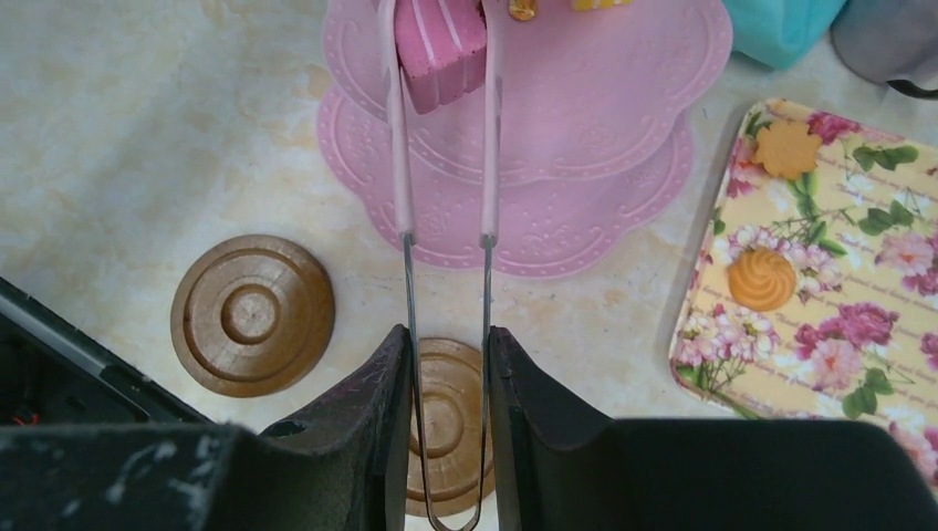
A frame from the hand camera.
* **the orange swirl cake at (x=763, y=281) width (real):** 4.0 centimetres
* **less depth (the orange swirl cake at (x=763, y=281) vs the pink cake at (x=438, y=24)):** The pink cake
* **the orange swirl cake at (x=763, y=281) distance from the pink cake at (x=438, y=24):** 25.8 centimetres
